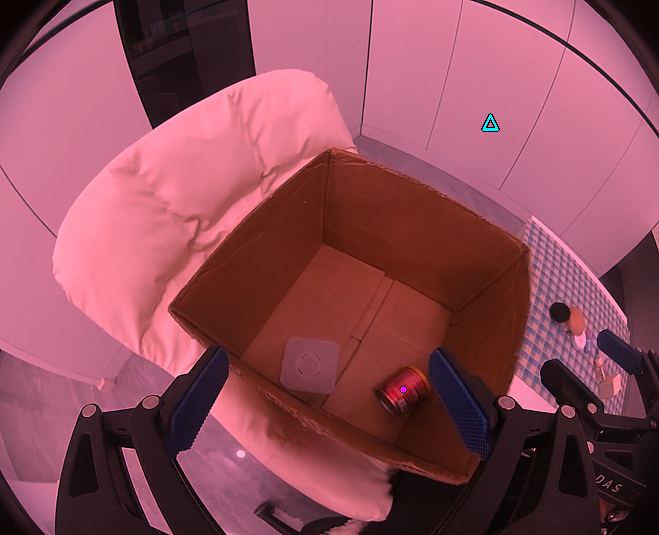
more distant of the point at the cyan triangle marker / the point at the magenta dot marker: The point at the cyan triangle marker
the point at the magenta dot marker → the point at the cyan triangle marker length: 123.5 cm
